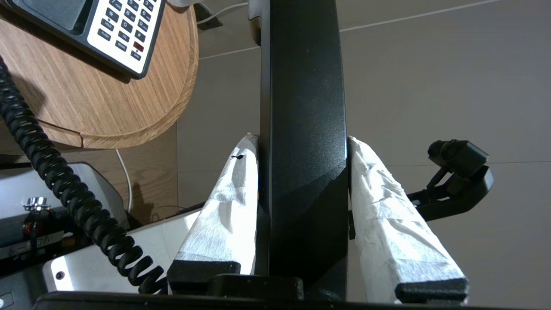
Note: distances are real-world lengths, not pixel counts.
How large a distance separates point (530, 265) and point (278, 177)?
108.1 centimetres

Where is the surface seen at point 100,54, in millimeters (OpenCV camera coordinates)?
(-206, -120, 322)

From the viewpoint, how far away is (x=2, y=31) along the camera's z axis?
260 millimetres

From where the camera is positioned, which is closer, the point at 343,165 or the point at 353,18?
the point at 343,165

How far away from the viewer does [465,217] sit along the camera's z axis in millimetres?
886

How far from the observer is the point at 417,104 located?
3.130ft

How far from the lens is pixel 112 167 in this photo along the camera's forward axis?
1018 mm

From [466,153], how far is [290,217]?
0.224 metres

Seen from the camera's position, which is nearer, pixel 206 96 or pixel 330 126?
pixel 330 126

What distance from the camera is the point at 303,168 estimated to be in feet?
0.320

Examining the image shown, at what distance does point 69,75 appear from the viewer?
0.318m

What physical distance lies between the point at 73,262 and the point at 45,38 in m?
0.288

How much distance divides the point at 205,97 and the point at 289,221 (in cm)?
125.5

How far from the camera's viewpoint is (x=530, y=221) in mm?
825

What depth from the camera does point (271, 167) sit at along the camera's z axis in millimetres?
96

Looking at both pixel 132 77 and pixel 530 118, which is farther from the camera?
pixel 530 118

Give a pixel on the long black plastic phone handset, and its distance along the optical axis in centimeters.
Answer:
(303, 129), 10.0 centimeters

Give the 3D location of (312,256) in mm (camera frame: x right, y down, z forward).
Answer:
(11, 33, 93)
